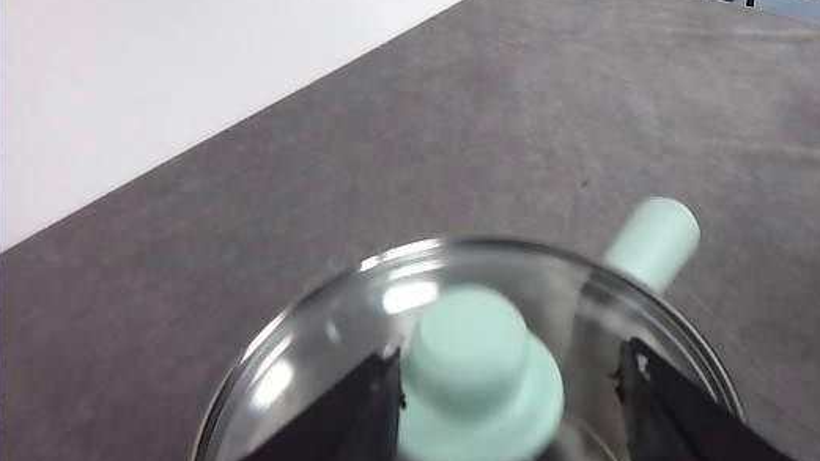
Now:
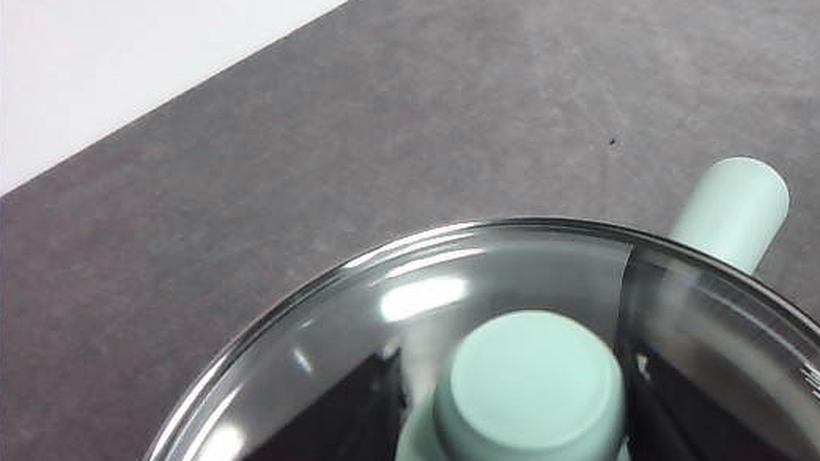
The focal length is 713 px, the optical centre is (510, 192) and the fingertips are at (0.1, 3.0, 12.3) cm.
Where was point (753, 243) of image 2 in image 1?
[664, 266]
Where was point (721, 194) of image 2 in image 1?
[644, 227]
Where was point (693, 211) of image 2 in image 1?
[621, 240]
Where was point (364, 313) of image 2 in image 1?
[370, 306]
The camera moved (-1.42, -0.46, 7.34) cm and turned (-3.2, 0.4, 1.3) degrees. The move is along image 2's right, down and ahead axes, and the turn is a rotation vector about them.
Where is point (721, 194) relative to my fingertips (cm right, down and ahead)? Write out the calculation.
In image 1: (644, 227)
Lens distortion: small
With the camera's turn undone = (644, 227) rotated by (3.2, -0.4, -1.3) degrees = (639, 184)
Disparity in x = 639 - 721 = -82 px
Pixels from centre = 639 - 510 = 129 px
Depth = (focal length * move right - pixels from centre * move ahead) / disparity = (713 * (-1.42) - 129 * 7.34) / (-82) = (-1012.46 - 946.86) / (-82) = -1959.32 / (-82) = 23.9 cm
Right of the camera = (x - centre x) * depth / focal length = (721 - 510) * 23.9 / 713 = 7.1 cm
Down from the camera = (y - centre y) * depth / focal length = (194 - 192) * 23.9 / 713 = 0.1 cm
Offset = (right, down, depth) - fingertips = (7.1, 0.1, 23.9) - (0.1, 3.0, 12.3) = (7.0, -2.9, 11.6) cm
Between the fingers? no
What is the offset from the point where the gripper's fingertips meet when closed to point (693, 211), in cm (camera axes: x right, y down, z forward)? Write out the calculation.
In image 1: (621, 240)
Lens distortion: small
With the camera's turn undone = (621, 240) rotated by (3.2, -0.4, -1.3) degrees = (616, 198)
Disparity in x = 616 - 693 = -77 px
Pixels from centre = 616 - 510 = 106 px
Depth = (focal length * move right - pixels from centre * move ahead) / disparity = (713 * (-1.42) - 106 * 7.34) / (-77) = (-1012.46 - 778.04) / (-77) = -1790.5 / (-77) = 23.3 cm
Right of the camera = (x - centre x) * depth / focal length = (693 - 510) * 23.3 / 713 = 6.0 cm
Down from the camera = (y - centre y) * depth / focal length = (211 - 192) * 23.3 / 713 = 0.6 cm
Offset = (right, down, depth) - fingertips = (6.0, 0.6, 23.3) - (0.1, 3.0, 12.3) = (5.9, -2.4, 11.0) cm
Between the fingers? no
